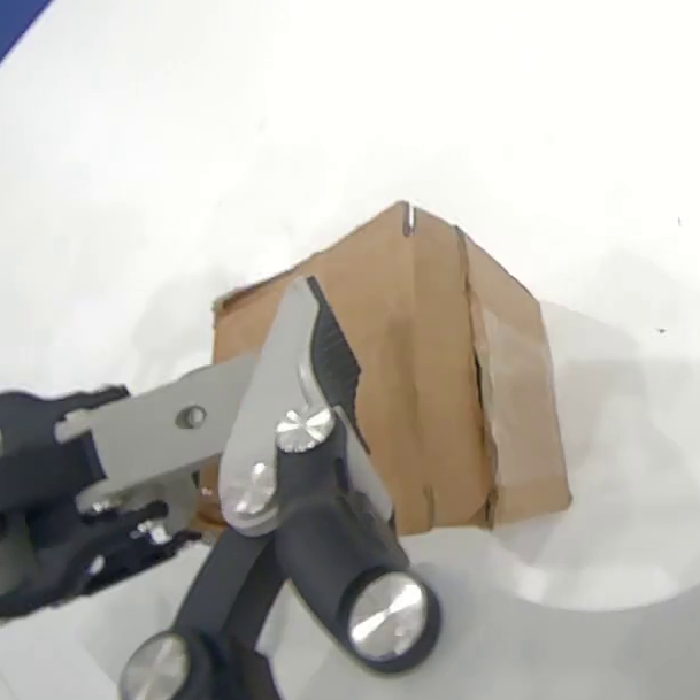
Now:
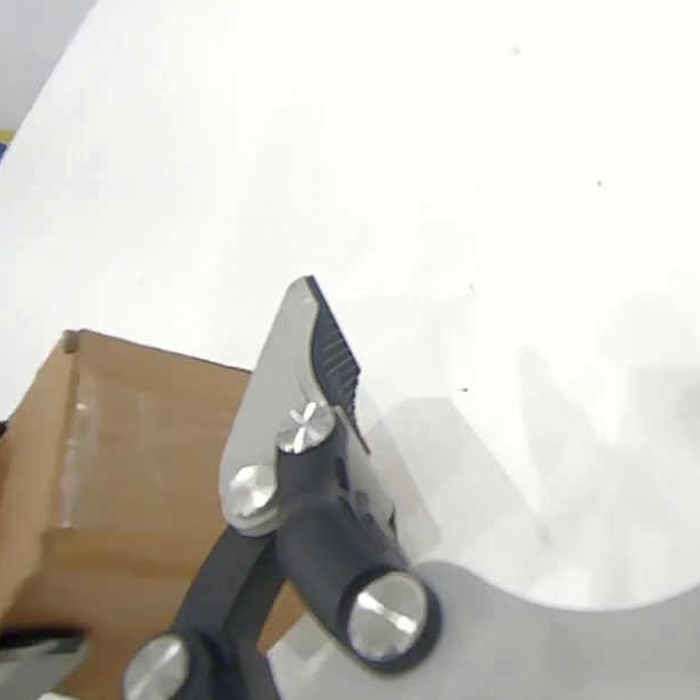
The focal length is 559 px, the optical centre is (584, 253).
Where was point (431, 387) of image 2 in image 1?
[625, 322]
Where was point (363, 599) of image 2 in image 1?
on the gripper
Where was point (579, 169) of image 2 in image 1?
out of view
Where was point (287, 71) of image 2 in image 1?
out of view
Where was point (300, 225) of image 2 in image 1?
[471, 111]
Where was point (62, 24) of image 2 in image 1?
out of view
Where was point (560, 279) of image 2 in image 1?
out of view
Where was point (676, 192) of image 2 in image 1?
out of view
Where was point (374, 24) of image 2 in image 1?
out of view
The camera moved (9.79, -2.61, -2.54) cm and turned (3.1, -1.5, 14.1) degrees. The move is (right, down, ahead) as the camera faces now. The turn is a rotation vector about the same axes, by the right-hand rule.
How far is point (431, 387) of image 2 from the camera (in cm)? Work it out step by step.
Same point in image 1: (625, 322)
Lens distortion: small
Corrected for the turn = (625, 322) rotated by (-3.1, 1.5, -14.1) degrees = (659, 339)
Shift in x = 659 - 431 = 228 px
Pixels from centre = 659 - 584 = 75 px
Depth = (focal length * move right - pixels from centre * move ahead) / shift = (559 * 9.79 - 75 * (-2.54)) / 228 = (5472.61 - (-190.5)) / 228 = 5663.11 / 228 = 24.8 cm
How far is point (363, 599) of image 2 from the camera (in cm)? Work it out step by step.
Same point in image 1: it moves with the camera, so can't triangulate
Depth by eye ~ 5.6 cm
